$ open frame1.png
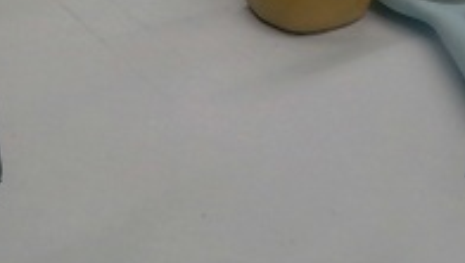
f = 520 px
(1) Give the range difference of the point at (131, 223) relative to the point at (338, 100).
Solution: -7.6 cm
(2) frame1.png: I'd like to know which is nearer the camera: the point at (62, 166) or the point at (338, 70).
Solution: the point at (62, 166)
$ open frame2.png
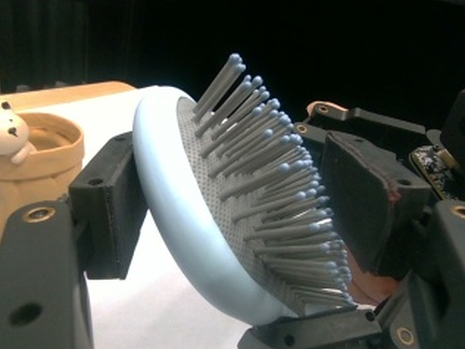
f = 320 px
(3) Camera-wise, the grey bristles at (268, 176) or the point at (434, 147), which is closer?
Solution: the grey bristles at (268, 176)
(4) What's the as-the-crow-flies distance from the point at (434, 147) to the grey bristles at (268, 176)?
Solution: 9.5 cm
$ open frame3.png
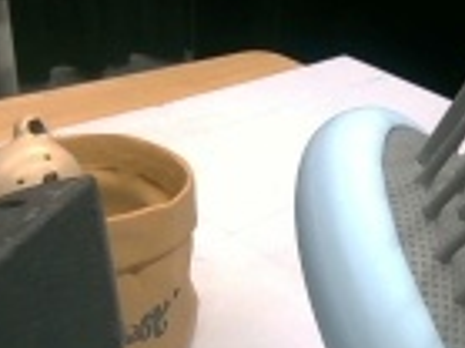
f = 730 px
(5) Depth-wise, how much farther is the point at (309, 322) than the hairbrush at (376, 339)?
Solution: 24.7 cm
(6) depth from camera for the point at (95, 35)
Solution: 242.3 cm
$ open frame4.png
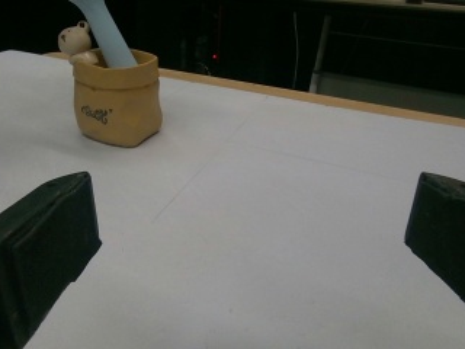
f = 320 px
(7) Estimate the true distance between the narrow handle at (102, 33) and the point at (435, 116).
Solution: 44.1 cm
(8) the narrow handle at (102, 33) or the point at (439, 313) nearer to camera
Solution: the point at (439, 313)
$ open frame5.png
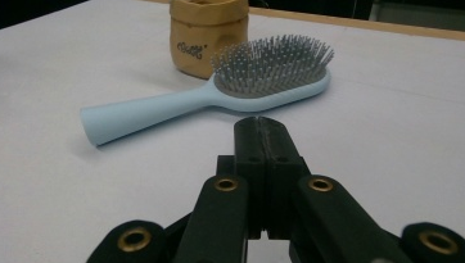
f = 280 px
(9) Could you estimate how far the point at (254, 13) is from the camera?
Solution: 49.2 cm
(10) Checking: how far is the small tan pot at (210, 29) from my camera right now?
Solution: 25.5 cm
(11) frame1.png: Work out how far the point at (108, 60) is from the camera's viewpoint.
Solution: 27.5 cm
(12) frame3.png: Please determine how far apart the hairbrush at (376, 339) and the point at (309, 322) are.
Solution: 25.3 cm
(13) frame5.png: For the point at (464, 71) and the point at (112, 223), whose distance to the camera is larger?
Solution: the point at (464, 71)
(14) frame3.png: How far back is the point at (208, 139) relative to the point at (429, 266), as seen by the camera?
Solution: 41.0 cm
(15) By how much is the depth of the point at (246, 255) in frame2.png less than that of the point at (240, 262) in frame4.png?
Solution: 10.8 cm
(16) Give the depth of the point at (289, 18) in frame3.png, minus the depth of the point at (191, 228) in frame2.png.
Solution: 150.8 cm
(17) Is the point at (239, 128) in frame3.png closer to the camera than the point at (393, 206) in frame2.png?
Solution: no
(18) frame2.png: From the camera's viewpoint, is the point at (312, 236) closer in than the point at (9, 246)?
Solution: no
